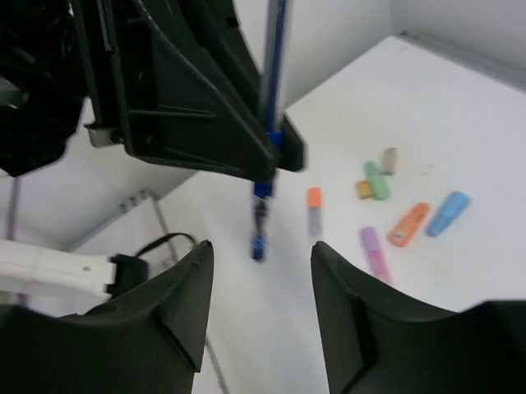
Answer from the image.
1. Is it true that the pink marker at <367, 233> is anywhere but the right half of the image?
no
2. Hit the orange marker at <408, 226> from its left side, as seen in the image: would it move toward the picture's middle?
no
